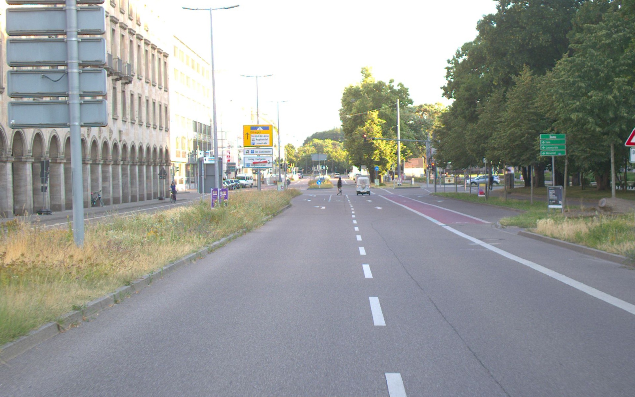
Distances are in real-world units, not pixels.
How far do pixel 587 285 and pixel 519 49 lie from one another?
56.7 metres

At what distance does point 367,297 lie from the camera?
50.0 feet

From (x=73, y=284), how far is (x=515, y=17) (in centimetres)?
6359

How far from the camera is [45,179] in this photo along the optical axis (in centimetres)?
6427

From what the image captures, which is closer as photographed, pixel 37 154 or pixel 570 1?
pixel 37 154

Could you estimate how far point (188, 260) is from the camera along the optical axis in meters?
20.1

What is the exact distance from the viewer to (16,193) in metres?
56.9

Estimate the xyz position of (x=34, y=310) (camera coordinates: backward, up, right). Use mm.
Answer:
(-11099, -1132, -2748)

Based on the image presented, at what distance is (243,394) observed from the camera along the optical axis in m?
8.27

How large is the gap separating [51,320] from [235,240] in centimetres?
1672

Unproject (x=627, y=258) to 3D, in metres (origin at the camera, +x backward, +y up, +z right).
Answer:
(-21.79, -1.23, 6.00)

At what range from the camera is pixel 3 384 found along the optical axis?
8.62 m

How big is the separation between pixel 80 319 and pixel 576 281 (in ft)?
29.9

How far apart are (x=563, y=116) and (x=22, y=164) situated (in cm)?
2690

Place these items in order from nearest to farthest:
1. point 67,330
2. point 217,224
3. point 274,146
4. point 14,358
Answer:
point 14,358 < point 67,330 < point 217,224 < point 274,146

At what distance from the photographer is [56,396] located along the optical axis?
8.13 meters

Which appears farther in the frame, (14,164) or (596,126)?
(14,164)

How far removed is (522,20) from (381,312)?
63.9m

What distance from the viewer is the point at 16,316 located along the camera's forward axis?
9.94 m

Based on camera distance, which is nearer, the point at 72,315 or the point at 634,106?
the point at 72,315

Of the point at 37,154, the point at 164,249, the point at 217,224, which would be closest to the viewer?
the point at 164,249

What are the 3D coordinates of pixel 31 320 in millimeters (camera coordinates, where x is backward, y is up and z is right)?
(-10561, -1166, -2649)

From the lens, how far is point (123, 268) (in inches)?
621
